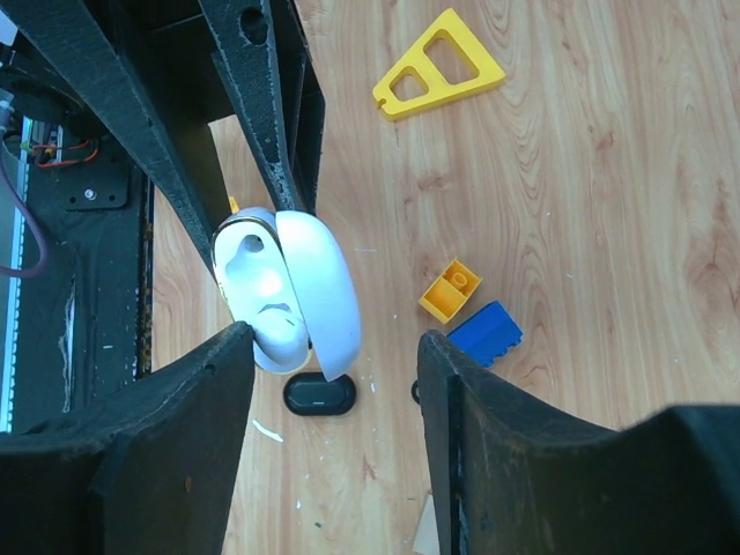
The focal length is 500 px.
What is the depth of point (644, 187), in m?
0.497
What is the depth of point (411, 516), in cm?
45.0
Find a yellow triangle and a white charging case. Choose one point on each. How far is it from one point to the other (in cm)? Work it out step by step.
Yellow triangle: at (450, 29), depth ~ 51.3 cm
White charging case: at (279, 263), depth ~ 14.9 cm
Difference in the image plane ~ 28.0 cm
Depth difference = 51.3 - 14.9 = 36.4 cm
Distance = sqrt(difference in the image plane**2 + depth difference**2) = sqrt(28.0**2 + 36.4**2) = 45.9 cm
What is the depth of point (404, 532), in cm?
44.7
